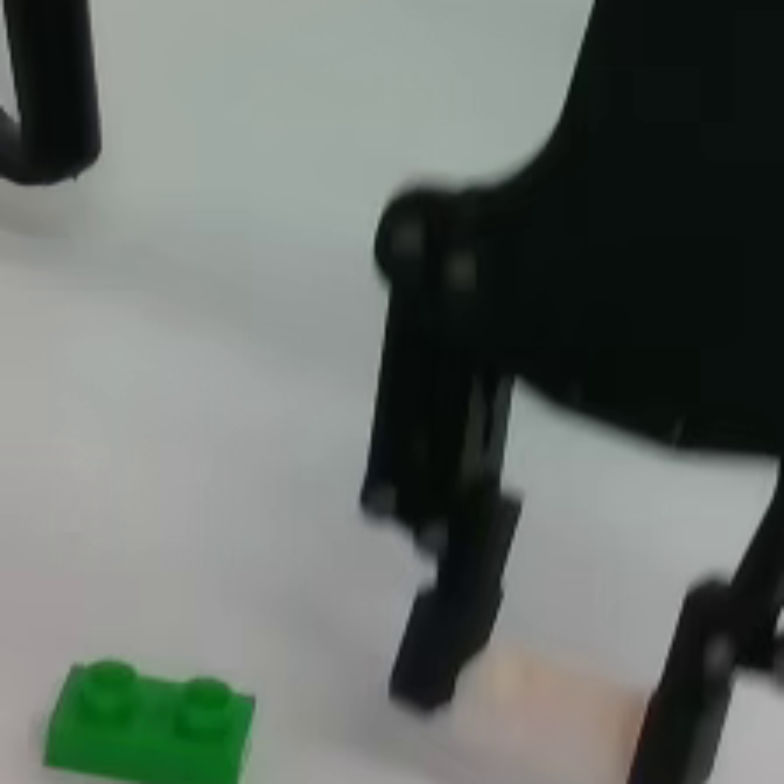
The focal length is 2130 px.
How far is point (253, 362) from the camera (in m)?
0.482
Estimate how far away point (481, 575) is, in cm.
33.8
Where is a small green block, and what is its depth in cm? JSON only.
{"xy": [131, 729], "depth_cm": 34.2}
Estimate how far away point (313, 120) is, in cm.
62.4
